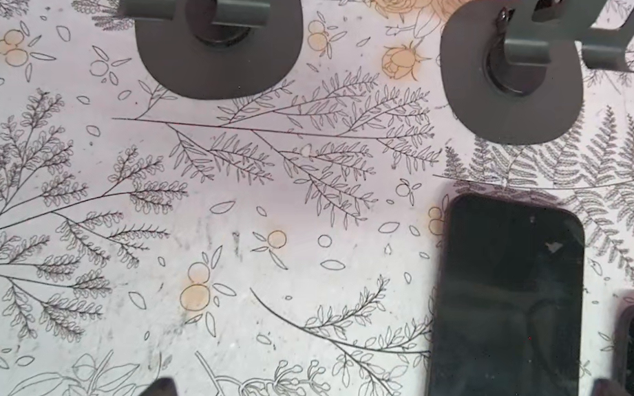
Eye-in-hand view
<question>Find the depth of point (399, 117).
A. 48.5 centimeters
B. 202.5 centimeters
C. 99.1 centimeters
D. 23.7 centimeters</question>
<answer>D</answer>
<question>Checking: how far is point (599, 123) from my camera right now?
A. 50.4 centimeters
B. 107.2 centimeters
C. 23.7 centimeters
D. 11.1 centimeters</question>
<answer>C</answer>
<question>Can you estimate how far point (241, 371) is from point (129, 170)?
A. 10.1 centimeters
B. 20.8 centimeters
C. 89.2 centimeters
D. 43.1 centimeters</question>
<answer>A</answer>
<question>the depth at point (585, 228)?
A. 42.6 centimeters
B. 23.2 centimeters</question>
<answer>B</answer>
